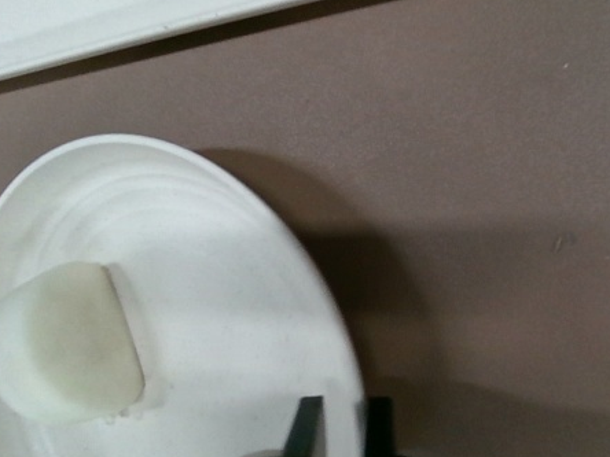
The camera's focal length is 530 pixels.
To get the plate at <239, 334> straight ahead of the gripper, up or down in its camera view?

up

How far should you strafe to line up with the plate at <239, 334>?

left: 3.6 centimetres

How far in front of the tool tip does the plate at <239, 334> sit along the gripper's axis, ignoring sideways offset?

about 2.1 centimetres

